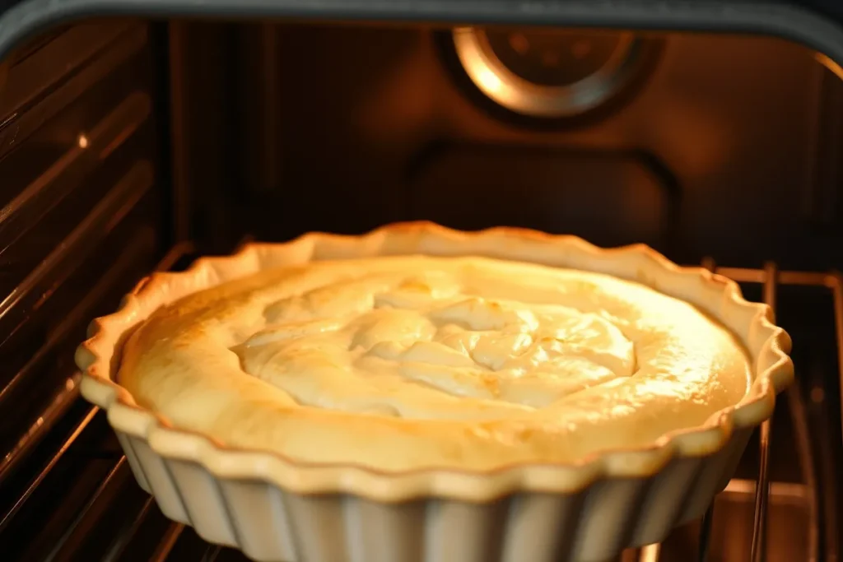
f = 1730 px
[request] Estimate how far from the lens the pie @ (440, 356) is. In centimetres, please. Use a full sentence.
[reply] The distance between the lens and the pie @ (440, 356) is 65.1cm.
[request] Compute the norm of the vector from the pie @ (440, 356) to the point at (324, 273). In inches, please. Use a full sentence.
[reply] In the real scene, the pie @ (440, 356) and the point at (324, 273) are separated by 4.5in, point to point.
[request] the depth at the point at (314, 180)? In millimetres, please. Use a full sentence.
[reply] In this image, the depth of the point at (314, 180) is roughly 845mm.
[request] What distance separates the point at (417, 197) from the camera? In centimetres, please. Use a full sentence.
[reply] The z-distance from the camera to the point at (417, 197) is 84.5cm.
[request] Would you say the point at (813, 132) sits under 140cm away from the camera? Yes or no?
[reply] yes
